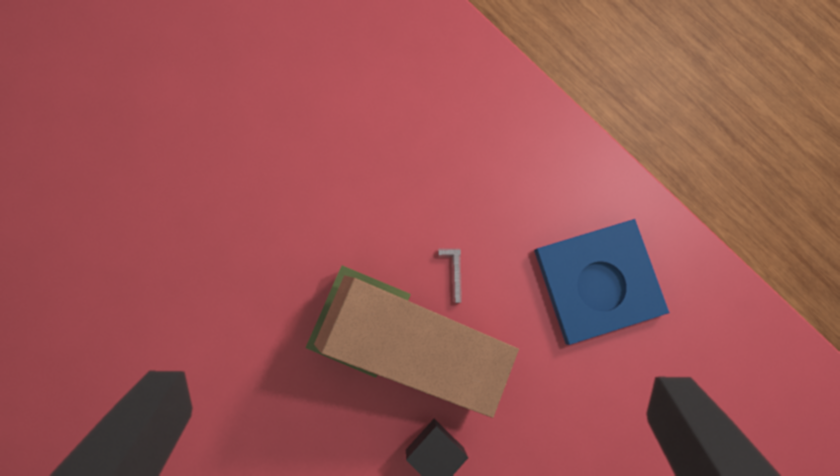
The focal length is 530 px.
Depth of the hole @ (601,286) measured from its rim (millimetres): 5
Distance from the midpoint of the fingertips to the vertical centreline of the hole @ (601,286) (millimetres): 141
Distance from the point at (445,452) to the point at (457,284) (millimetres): 111
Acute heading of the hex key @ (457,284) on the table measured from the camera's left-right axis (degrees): 89
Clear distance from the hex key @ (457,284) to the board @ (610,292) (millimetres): 54
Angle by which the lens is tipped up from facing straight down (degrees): 9
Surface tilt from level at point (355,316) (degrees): 19
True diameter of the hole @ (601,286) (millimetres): 35
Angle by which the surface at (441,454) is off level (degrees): 0
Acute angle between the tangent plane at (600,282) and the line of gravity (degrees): 90
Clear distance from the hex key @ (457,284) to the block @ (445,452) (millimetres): 80
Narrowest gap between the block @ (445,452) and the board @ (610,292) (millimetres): 101
